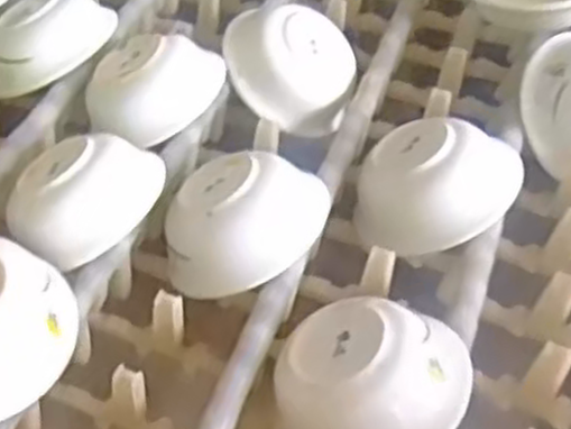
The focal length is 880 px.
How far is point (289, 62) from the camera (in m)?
0.65
